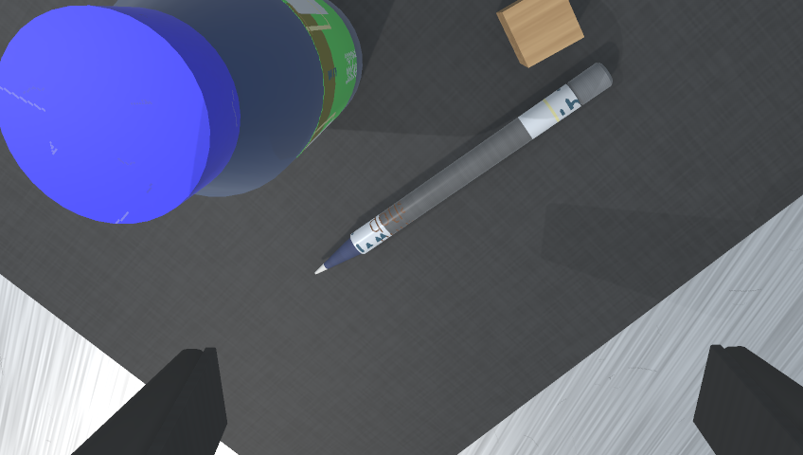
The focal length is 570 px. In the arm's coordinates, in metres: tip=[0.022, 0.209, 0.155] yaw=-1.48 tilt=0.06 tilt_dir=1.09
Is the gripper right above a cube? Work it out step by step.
Cube: pixel (539, 28)
Going straight down, the gripper lands at: (447, 198)
Error right in the picture ≈ 0.025 m
Error up in the picture ≈ 0.057 m
Picture right, in the arm's axes = (cos(yaw), sin(yaw)) = (cos(-1.48), sin(-1.48)) = (0.091, -0.996)
Picture up, in the arm's axes = (-sin(yaw), cos(yaw)) = (0.996, 0.091)
Move = error right × picture right + error up × picture up = 0.025 × (0.091, -0.996) + 0.057 × (0.996, 0.091) = (0.059, -0.020) m
New position = tip + move = (0.022, 0.209) + (0.059, -0.020) = (0.081, 0.189) m
Length of the move = √(0.059² + (-0.020)²) = 0.062 m
Lined up (within 0.02 m)? 0.062 ≥ 0.02, so no
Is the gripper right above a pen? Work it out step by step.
Pen: pixel (474, 163)
Going straight down, the gripper lands at: (447, 198)
Error right in the picture ≈ 0.008 m
Error up in the picture ≈ 0.015 m
Picture right, in the arm's axes = (cos(yaw), sin(yaw)) = (cos(-1.48), sin(-1.48)) = (0.091, -0.996)
Picture up, in the arm's axes = (-sin(yaw), cos(yaw)) = (0.996, 0.091)
Move = error right × picture right + error up × picture up = 0.008 × (0.091, -0.996) + 0.015 × (0.996, 0.091) = (0.016, -0.007) m
New position = tip + move = (0.022, 0.209) + (0.016, -0.007) = (0.038, 0.202) m
Length of the move = √(0.016² + (-0.007)²) = 0.017 m
Lined up (within 0.02 m)? 0.017 < 0.02, so yes
